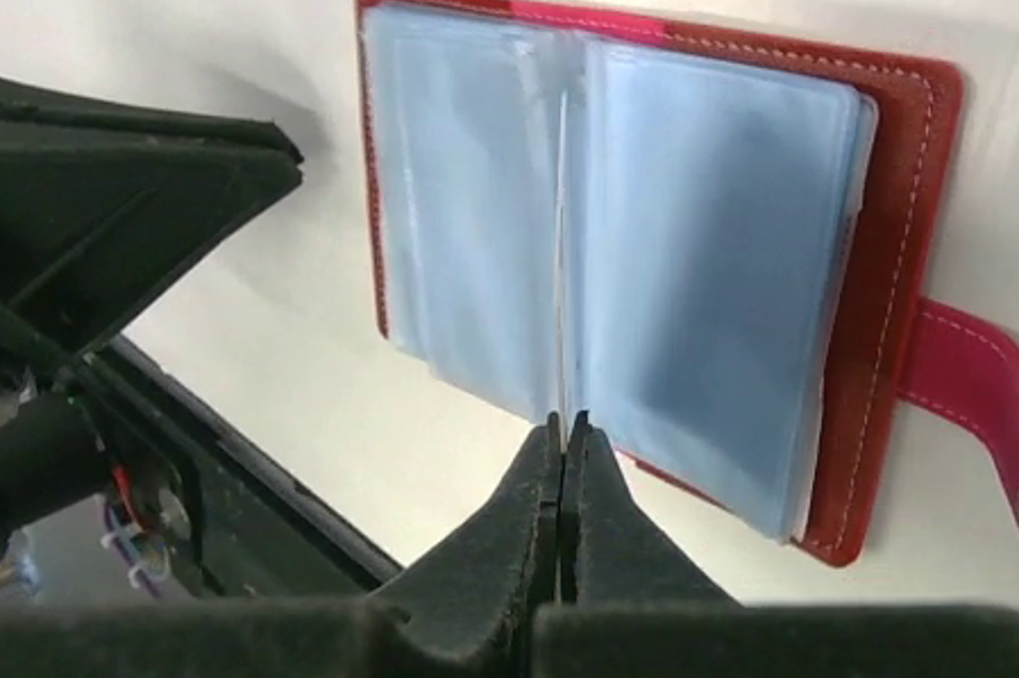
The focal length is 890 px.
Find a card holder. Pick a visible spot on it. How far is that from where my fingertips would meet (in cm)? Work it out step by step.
Where the fingertips would meet: at (571, 447), depth ≈ 14.9 cm
Card holder: at (634, 284), depth ≈ 19.2 cm
Forward = object depth − fingertip depth = 19.2 − 14.9 = 4.3 cm
Right of the fingertips ≈ 1.2 cm
Down from the fingertips ≈ -2.9 cm
Total distance = √(forward² + right² + down²) = √(4.3² + 1.2² + (-2.9)²) = 5.3 cm
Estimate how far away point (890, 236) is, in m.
0.156
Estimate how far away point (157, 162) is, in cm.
22.7
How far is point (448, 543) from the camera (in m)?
0.097
